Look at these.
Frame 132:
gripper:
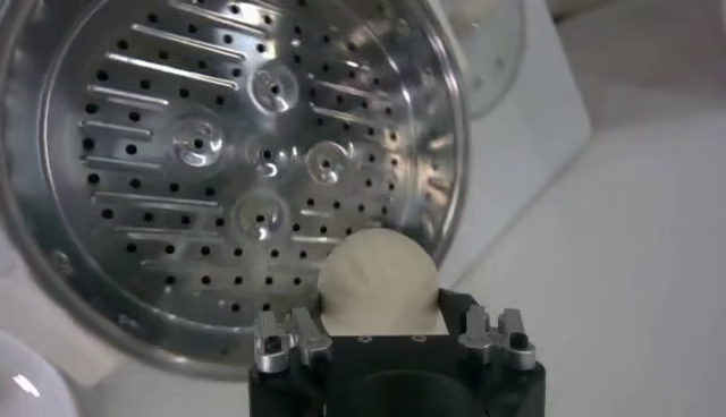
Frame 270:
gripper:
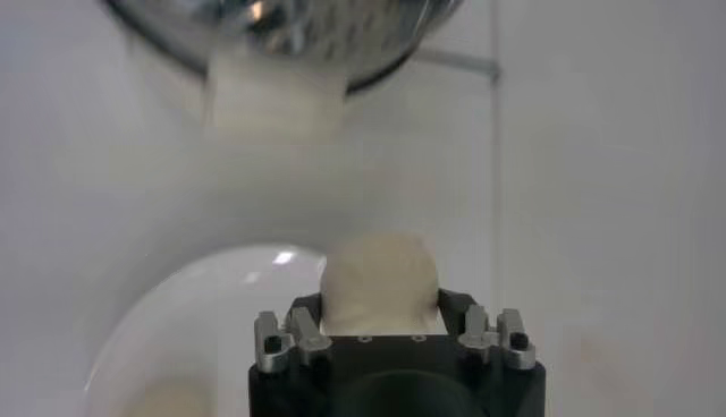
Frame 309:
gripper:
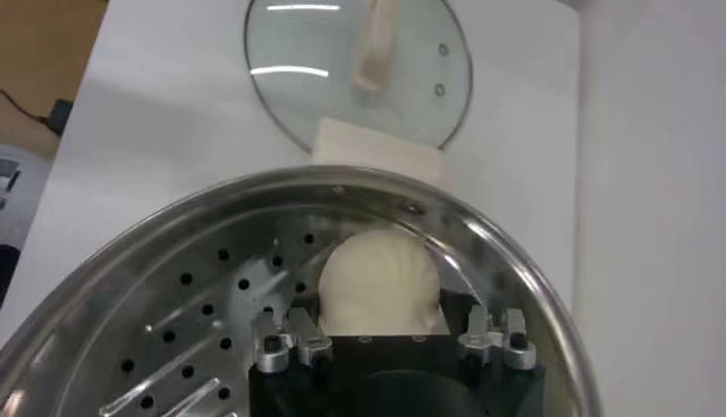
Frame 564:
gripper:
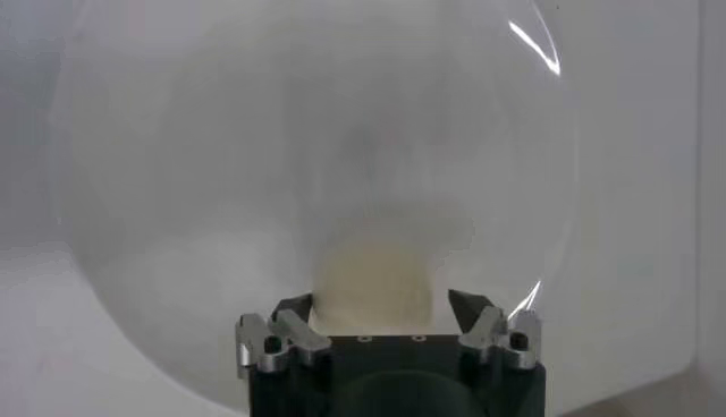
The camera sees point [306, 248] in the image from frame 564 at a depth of 233 millimetres.
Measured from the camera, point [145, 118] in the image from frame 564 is 200 millimetres away.
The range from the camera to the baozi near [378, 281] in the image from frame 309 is 228 millimetres.
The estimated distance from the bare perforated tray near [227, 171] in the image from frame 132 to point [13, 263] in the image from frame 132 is 133 millimetres.
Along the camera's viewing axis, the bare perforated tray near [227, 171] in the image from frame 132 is 285 millimetres out.
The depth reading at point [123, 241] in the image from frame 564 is 204 millimetres.
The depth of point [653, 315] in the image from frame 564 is 333 millimetres.
